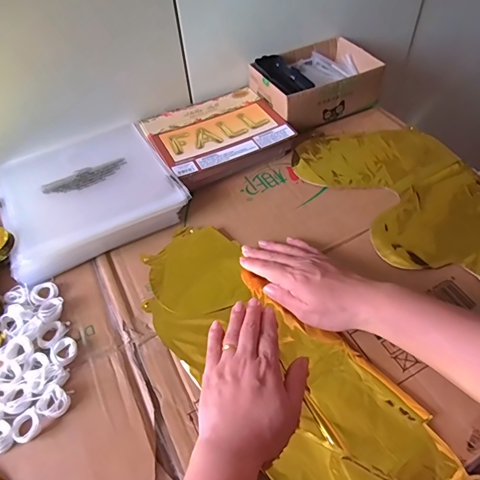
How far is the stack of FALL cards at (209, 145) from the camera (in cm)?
61.6
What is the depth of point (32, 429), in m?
0.36
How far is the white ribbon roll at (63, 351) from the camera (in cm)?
41.1
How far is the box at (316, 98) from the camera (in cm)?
66.5
